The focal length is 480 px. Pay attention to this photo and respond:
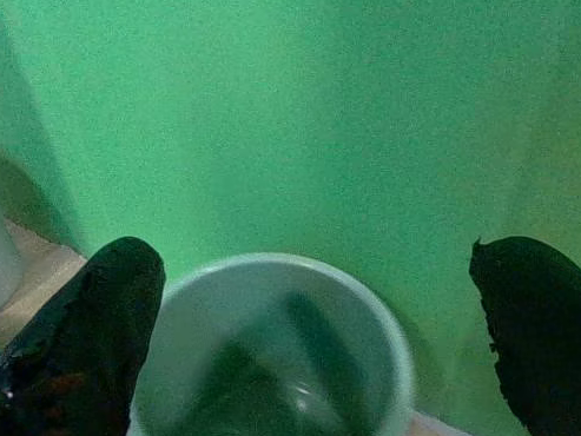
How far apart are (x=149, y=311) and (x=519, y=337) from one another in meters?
0.07

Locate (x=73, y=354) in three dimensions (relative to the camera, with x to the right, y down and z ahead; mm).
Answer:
(-30, 19, 65)

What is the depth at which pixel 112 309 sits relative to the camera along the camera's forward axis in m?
0.07

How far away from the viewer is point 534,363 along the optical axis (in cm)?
8.1

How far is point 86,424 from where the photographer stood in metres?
0.07

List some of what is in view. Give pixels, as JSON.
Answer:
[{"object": "pale green mug", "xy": [262, 404]}]

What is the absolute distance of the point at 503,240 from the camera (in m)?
0.10

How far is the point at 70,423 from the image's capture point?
0.207 ft

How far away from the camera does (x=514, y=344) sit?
0.280 ft

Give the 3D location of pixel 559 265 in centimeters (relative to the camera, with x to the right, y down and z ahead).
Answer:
(4.6, 0.8, 8.1)

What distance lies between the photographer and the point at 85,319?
0.229 feet

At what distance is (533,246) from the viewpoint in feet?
0.29
